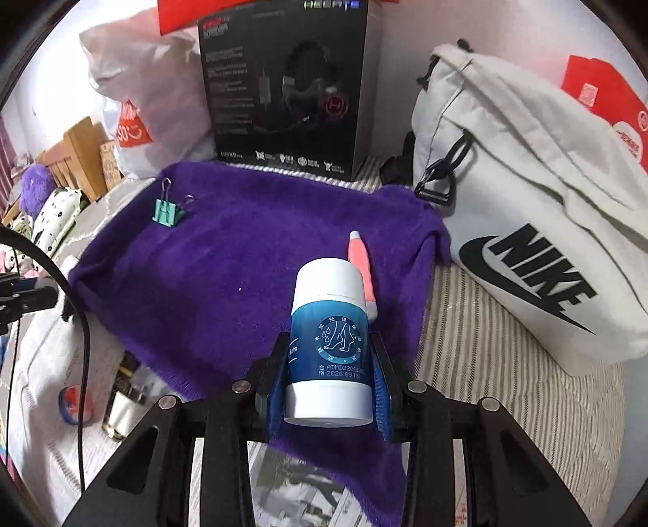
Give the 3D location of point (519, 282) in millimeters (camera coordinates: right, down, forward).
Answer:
(150, 5, 155)

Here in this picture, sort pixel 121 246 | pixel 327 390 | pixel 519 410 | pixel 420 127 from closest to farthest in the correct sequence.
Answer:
pixel 327 390, pixel 519 410, pixel 420 127, pixel 121 246

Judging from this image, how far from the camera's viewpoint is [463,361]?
16.6 cm

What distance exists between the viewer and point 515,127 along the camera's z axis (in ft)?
0.39

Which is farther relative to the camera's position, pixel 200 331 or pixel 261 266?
pixel 261 266

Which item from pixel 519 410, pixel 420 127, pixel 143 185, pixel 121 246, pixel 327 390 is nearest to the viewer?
pixel 327 390

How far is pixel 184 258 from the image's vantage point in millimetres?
211

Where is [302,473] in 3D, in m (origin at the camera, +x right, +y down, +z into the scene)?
(-0.017, 0.123, 0.119)

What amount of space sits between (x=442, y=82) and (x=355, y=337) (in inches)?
7.71

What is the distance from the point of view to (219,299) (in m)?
0.19

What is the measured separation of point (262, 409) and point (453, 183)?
0.19 metres

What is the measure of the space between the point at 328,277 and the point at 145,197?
0.28m

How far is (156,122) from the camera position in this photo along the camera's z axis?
0.22 meters

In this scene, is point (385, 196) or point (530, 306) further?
point (385, 196)

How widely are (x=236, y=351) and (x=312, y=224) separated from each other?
136mm

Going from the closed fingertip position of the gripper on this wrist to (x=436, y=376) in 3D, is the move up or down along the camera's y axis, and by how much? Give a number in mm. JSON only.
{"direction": "down", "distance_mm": 37}

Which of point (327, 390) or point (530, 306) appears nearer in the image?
point (327, 390)

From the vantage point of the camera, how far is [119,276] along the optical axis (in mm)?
195

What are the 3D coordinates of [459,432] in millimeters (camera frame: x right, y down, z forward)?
(44, 53, 63)

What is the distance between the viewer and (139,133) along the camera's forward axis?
221 mm

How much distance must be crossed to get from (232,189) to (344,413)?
0.843ft

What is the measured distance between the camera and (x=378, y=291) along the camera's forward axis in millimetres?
195

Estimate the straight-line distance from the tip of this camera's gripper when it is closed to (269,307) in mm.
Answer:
74

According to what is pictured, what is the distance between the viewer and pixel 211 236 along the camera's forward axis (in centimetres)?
22.7

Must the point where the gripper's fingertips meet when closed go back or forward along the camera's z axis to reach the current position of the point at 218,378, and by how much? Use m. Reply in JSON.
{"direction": "forward", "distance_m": 0.021}

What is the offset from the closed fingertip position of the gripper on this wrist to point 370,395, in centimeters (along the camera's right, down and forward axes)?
(1.5, 1.1, -4.0)

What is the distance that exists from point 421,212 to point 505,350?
0.466 feet
